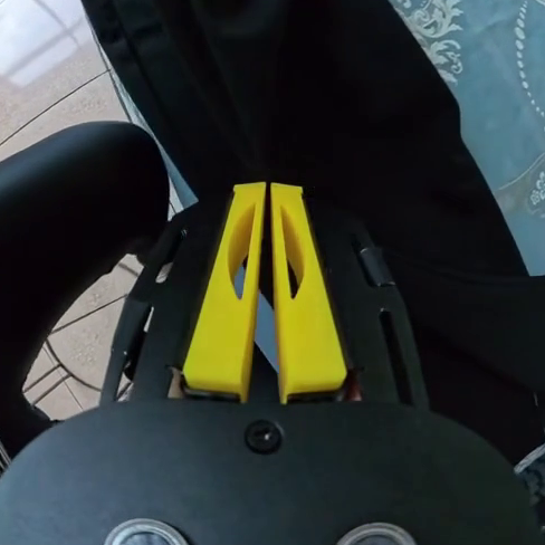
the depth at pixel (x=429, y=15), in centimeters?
About 34.1cm.
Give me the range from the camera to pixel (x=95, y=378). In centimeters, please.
About 122.2cm.
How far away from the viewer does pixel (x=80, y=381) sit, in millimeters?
About 1219mm.
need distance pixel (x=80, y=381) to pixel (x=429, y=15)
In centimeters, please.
About 165.7cm.
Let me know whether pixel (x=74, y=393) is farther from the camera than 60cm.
Yep.
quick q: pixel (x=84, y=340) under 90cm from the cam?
Nope.
